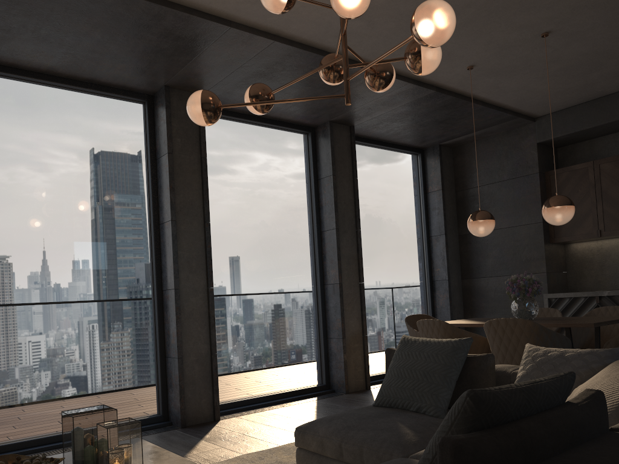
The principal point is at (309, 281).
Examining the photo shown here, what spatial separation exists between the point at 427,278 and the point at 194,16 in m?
4.64

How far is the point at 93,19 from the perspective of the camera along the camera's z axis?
3.59 m

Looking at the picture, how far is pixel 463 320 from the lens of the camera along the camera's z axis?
493 cm

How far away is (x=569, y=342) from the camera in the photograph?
367cm

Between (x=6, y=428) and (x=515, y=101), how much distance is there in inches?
225

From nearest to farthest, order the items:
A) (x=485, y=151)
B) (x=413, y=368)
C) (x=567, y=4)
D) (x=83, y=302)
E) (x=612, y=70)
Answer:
1. (x=413, y=368)
2. (x=567, y=4)
3. (x=83, y=302)
4. (x=612, y=70)
5. (x=485, y=151)

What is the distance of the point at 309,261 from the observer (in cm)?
597

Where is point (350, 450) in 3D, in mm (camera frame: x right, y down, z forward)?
(204, 836, 2633)

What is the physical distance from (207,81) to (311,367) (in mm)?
3101

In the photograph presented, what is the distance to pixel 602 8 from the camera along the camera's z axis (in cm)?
393

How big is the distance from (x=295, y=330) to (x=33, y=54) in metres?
3.45

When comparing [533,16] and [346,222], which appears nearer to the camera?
[533,16]

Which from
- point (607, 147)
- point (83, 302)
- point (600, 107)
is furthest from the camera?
point (607, 147)

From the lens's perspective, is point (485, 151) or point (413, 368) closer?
point (413, 368)

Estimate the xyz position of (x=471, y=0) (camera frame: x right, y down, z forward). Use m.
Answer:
(1.13, -1.95, 3.72)

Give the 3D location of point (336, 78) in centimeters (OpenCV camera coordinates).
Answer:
(17, -127, 336)

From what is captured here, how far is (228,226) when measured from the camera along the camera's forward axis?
17.6ft

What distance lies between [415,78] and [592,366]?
3442mm

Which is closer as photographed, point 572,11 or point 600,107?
point 572,11

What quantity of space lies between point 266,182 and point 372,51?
5.98ft

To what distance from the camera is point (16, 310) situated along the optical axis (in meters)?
4.14

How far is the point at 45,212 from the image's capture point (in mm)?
4312

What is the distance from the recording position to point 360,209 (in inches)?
257
